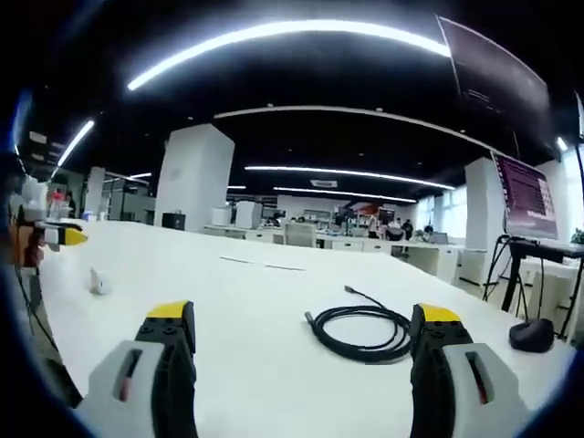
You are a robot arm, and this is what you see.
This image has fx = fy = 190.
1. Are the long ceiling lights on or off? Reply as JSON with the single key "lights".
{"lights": "on"}
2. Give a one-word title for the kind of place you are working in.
Office
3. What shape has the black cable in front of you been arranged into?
It is coiled into a rounded loop.
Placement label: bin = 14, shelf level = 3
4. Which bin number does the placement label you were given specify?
The label specifies bin 14.
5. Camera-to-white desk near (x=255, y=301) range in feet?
1.0
